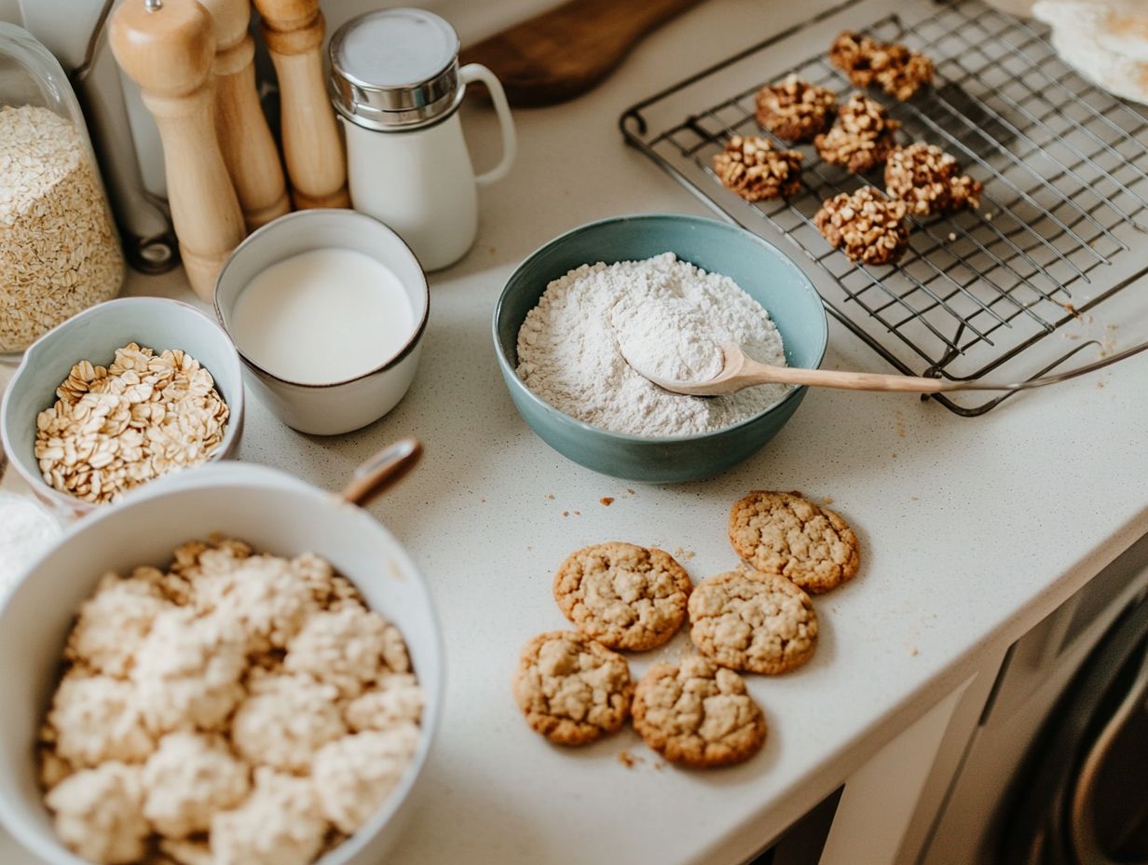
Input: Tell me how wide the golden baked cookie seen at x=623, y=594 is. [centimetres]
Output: about 6.2 cm
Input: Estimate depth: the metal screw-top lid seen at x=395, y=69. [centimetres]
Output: about 82.9 cm
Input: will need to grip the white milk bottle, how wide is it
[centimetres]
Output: about 8.6 cm
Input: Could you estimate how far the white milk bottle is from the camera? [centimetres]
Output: about 84.2 cm
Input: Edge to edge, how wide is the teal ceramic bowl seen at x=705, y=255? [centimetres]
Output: about 16.9 cm
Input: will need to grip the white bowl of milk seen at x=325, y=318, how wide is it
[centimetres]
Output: about 10.3 cm
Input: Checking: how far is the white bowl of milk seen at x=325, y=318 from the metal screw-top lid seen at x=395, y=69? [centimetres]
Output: about 13.1 cm
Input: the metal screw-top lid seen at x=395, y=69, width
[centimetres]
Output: about 6.4 cm
